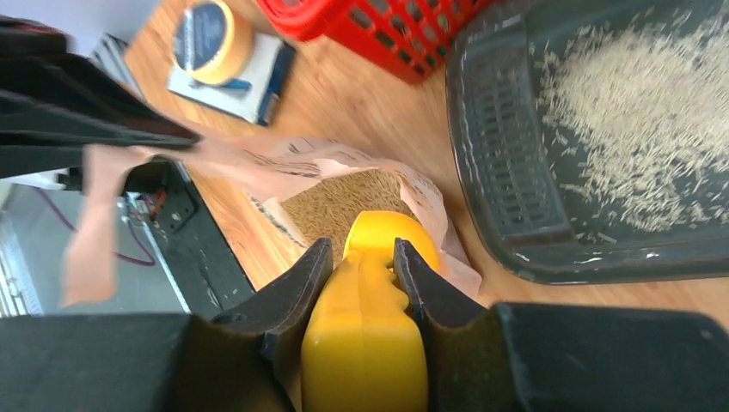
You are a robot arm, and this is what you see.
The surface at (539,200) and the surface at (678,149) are 13.9 cm apart.
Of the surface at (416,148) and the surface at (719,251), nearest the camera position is the surface at (719,251).
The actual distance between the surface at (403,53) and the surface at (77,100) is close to 25.7 cm.
